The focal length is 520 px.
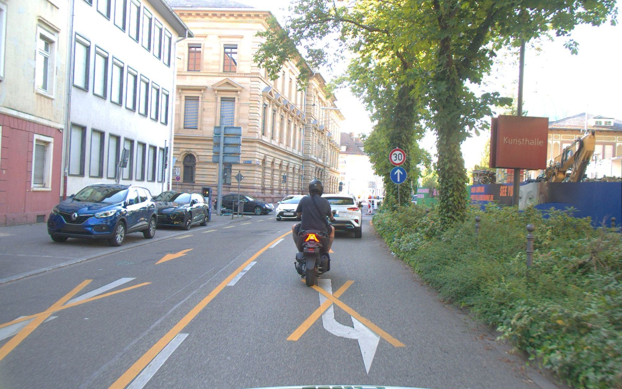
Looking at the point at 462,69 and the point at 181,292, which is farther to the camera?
the point at 462,69

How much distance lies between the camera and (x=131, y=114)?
27081 mm

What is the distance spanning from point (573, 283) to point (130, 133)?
963 inches

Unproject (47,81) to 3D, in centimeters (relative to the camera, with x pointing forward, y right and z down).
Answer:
(1945, -1000, -391)

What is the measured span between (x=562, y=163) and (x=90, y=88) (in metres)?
21.9

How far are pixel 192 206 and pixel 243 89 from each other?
26.1 metres

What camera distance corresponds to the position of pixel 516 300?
5.91 metres

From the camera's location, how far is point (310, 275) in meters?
8.19

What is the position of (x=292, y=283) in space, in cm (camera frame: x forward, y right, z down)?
(894, -40, 150)

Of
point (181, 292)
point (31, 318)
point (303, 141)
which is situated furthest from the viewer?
point (303, 141)

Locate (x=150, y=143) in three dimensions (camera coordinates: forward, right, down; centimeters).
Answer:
(3011, -954, -262)

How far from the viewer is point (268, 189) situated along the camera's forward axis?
165 feet

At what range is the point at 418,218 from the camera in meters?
14.5

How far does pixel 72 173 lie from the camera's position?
846 inches

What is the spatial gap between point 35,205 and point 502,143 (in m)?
15.7

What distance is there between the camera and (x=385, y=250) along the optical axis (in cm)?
1447

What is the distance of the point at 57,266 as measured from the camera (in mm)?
10563

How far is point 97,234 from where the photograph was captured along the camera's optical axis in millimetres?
13588

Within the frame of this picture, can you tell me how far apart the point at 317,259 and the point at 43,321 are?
3.87 meters

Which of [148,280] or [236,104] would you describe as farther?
[236,104]

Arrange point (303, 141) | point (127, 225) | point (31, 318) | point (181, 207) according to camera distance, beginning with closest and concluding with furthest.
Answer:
point (31, 318) → point (127, 225) → point (181, 207) → point (303, 141)

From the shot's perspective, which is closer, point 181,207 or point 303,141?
point 181,207

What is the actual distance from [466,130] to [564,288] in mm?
6145
